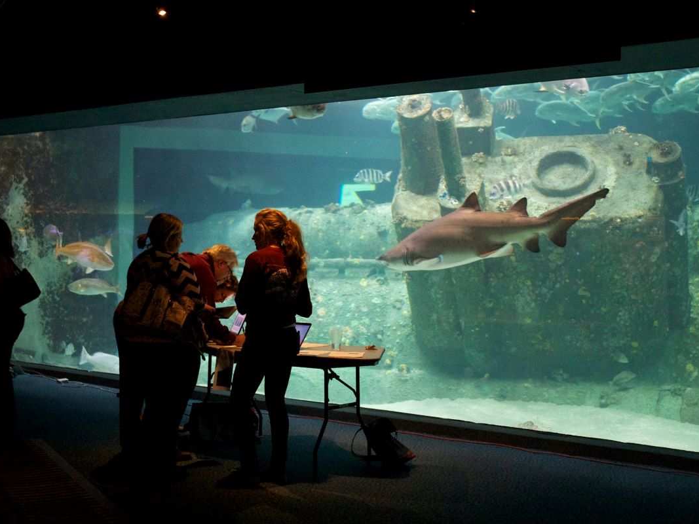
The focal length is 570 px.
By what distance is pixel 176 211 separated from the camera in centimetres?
2136

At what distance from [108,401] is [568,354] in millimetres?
10550

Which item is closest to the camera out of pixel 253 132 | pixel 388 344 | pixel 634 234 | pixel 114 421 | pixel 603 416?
pixel 114 421

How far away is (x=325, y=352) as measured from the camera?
12.2ft

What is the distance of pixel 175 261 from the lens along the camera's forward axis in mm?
3106

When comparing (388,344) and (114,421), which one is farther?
(388,344)

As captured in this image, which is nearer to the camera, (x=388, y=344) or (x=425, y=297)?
(x=425, y=297)

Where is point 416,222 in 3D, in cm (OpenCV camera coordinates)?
(126, -75, 1065)

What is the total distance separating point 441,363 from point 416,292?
2531mm

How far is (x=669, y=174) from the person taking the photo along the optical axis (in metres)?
10.7

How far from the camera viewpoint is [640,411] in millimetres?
12872

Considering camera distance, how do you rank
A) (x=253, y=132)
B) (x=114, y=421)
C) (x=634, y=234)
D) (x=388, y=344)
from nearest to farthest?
1. (x=114, y=421)
2. (x=634, y=234)
3. (x=388, y=344)
4. (x=253, y=132)

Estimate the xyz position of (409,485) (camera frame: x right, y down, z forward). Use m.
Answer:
(0.36, 1.34, 3.40)

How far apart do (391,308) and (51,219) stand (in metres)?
8.54

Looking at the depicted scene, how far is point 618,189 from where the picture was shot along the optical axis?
1081cm

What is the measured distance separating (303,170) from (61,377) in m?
23.6

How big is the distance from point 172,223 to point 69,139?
10941 mm

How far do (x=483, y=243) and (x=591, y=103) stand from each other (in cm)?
1188

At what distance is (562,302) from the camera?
37.9 ft

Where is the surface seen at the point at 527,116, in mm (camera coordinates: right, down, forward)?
(10809, -8799, 34280)

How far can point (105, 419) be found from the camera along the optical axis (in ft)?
16.2

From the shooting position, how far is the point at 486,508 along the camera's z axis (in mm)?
3050
